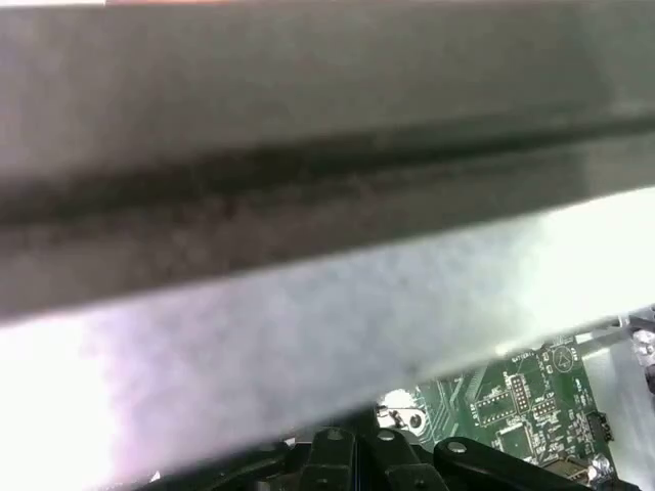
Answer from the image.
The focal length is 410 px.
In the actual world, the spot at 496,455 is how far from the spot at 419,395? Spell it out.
four centimetres
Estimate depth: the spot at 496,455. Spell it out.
thirteen centimetres
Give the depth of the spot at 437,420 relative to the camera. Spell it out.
seventeen centimetres
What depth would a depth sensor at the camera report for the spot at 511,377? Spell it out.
nineteen centimetres
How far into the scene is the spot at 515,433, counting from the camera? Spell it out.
eighteen centimetres
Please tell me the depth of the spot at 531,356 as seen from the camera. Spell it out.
nineteen centimetres
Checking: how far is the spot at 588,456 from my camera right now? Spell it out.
nineteen centimetres
